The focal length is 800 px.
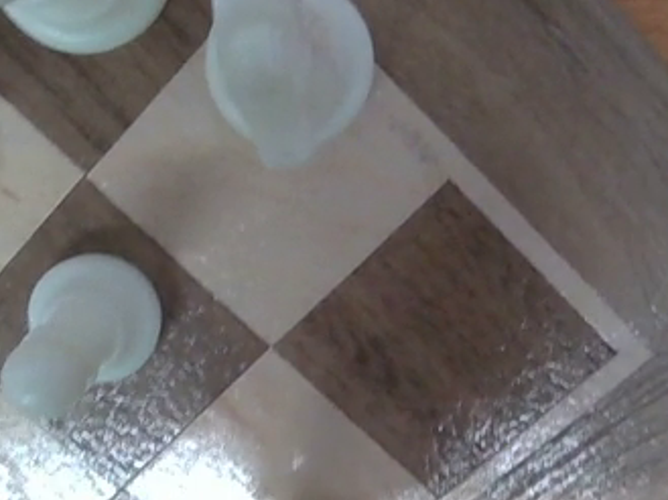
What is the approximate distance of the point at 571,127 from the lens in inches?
3.62

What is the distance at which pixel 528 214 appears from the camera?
0.310 feet

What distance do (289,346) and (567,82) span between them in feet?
0.15

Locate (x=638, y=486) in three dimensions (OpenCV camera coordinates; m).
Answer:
(0.040, 0.031, 0.104)

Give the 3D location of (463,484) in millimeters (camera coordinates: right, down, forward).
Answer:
(17, 31, 105)

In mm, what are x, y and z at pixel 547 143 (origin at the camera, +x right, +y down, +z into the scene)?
(24, -12, 92)

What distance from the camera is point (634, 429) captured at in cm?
10.2

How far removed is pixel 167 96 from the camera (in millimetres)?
92

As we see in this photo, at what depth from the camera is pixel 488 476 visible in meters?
0.10

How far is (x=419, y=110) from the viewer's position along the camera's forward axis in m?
0.09

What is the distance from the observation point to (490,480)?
0.342 ft

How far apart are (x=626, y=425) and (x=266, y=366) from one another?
0.05 m

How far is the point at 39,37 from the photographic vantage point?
0.278ft

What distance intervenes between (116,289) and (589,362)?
59 millimetres

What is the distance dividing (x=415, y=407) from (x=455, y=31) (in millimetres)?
46

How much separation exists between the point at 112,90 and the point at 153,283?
2.3 cm

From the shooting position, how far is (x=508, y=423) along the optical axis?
102 millimetres
